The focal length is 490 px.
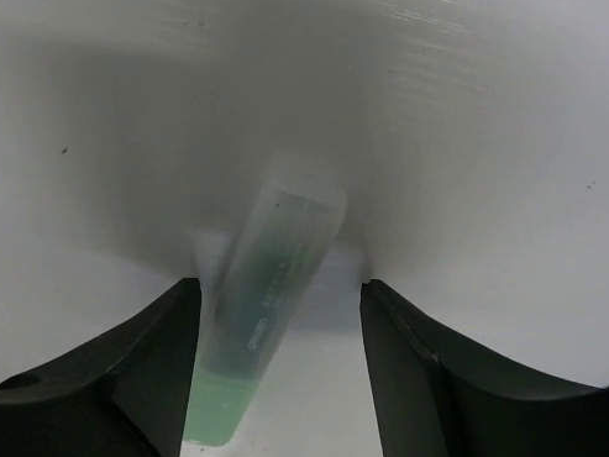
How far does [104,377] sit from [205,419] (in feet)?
0.394

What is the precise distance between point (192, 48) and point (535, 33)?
0.075 metres

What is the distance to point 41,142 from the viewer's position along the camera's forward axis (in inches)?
4.67

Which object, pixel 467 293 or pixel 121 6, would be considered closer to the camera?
pixel 121 6

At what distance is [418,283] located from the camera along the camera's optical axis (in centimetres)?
15.3

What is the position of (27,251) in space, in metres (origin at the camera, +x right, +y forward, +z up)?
(-0.083, 0.141, -0.007)

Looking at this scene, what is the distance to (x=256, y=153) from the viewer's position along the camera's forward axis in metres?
0.122

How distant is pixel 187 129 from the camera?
117 mm

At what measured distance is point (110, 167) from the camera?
4.87 inches

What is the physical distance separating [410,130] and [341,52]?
0.086 feet

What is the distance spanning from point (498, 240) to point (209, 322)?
0.311 ft

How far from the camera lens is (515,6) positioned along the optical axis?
0.333ft

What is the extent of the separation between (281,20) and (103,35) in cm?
3.9

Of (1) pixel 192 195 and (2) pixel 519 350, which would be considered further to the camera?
(2) pixel 519 350

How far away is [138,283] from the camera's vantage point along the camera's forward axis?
151 millimetres

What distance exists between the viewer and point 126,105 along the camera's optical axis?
4.46 inches

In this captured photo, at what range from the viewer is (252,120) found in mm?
116

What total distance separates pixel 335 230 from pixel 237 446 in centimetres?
13.1

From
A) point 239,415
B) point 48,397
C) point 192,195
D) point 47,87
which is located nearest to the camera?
point 48,397

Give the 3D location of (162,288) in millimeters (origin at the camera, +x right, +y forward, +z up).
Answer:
(-45, 153, -19)

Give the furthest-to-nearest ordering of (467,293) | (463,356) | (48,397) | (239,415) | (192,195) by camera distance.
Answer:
(239,415) > (467,293) > (192,195) > (463,356) > (48,397)

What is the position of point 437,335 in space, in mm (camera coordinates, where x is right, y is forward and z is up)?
(27, 98, -21)
